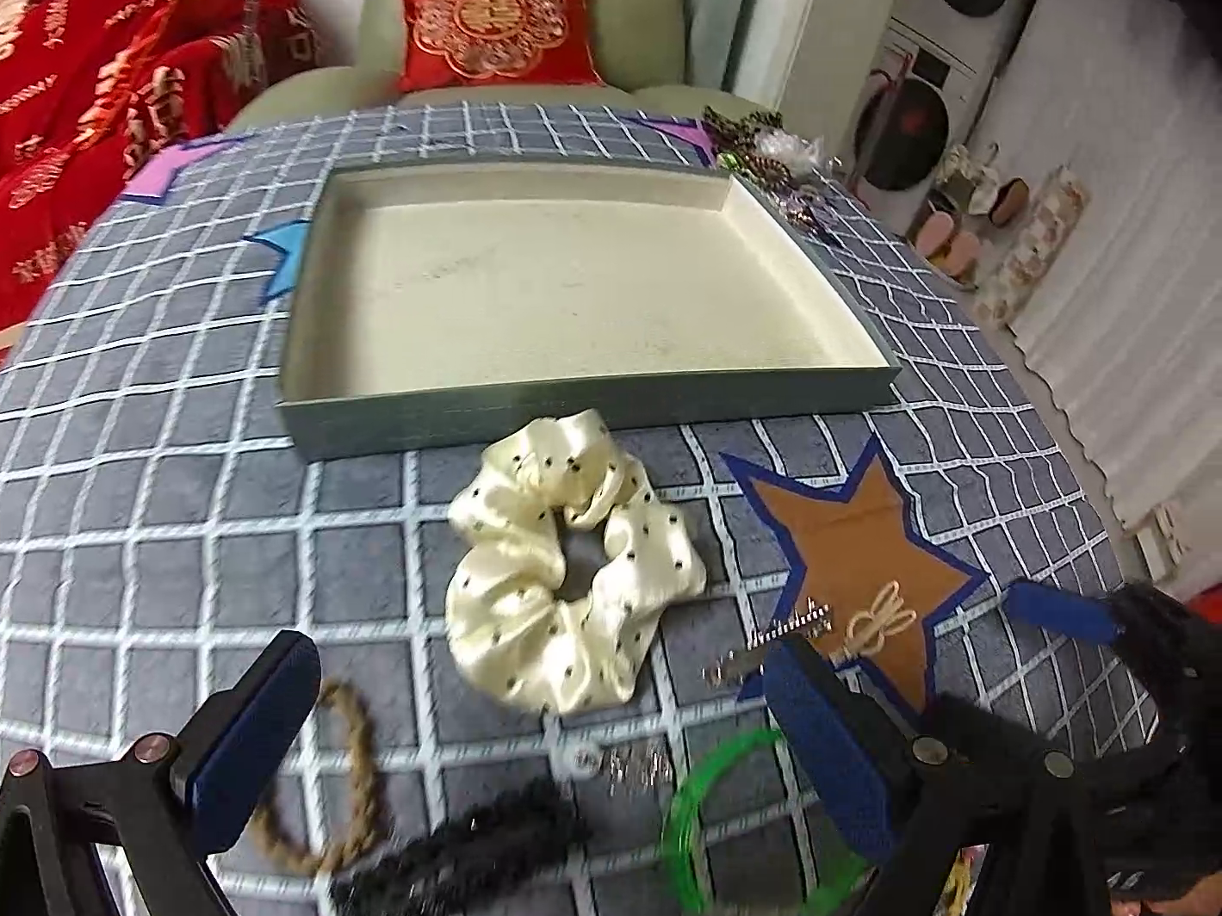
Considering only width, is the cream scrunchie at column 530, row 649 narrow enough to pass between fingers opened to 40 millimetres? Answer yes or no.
no

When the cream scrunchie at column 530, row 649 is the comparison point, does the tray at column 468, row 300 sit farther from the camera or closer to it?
farther

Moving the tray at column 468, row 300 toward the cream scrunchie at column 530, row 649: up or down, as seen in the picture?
down

